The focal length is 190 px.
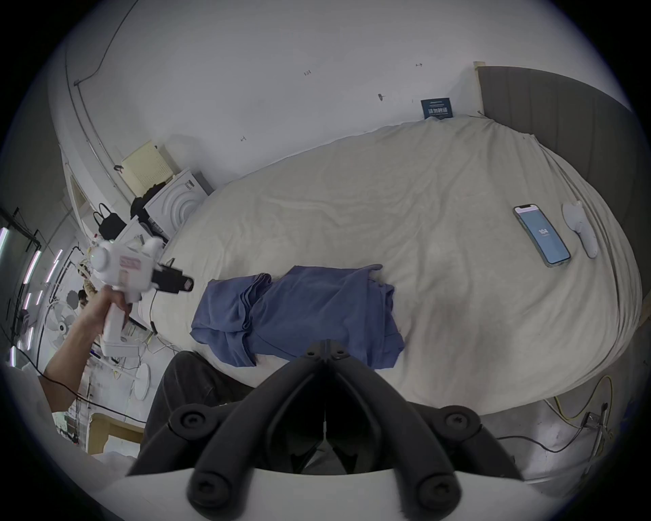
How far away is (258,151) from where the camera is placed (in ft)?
4.019

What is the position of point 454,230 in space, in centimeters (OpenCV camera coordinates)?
(22.6, -5.2, 28.6)

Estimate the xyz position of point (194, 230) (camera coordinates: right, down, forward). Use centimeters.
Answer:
(-70.7, -16.4, 87.9)

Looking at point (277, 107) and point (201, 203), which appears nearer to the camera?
point (277, 107)

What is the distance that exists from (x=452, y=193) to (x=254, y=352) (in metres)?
0.494

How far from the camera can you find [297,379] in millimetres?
70

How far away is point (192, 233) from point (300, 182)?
67.7 cm

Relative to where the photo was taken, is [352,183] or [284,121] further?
[284,121]

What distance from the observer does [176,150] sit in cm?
127.5

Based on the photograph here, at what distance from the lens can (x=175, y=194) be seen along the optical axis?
1.185 meters

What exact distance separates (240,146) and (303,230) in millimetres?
1246

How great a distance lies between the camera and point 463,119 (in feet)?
1.987

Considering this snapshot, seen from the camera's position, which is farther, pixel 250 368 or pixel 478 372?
pixel 250 368

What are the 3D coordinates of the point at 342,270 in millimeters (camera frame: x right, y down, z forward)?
(29, 15, 316)

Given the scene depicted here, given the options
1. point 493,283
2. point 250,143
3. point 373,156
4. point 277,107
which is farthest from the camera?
point 250,143

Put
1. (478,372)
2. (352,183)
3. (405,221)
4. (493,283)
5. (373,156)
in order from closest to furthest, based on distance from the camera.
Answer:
1. (478,372)
2. (493,283)
3. (405,221)
4. (352,183)
5. (373,156)

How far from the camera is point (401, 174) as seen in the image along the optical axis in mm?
457

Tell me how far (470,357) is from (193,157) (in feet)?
6.911

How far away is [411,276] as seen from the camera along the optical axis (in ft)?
0.891

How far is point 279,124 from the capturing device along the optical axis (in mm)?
1041

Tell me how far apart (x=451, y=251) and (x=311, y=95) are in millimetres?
1169

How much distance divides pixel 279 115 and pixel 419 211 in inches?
45.85

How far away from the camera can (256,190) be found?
82.6 cm
